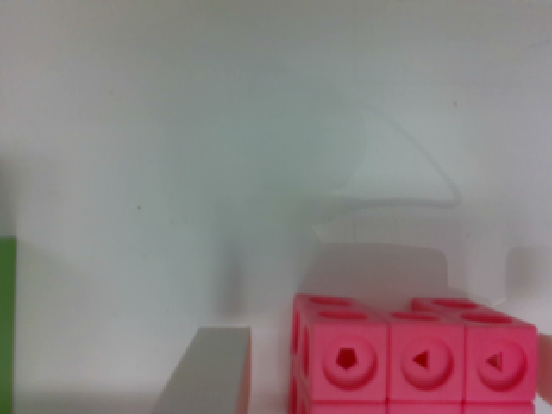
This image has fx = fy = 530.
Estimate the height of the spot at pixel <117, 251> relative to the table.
0.0 inches.
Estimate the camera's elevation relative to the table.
6.6 inches.
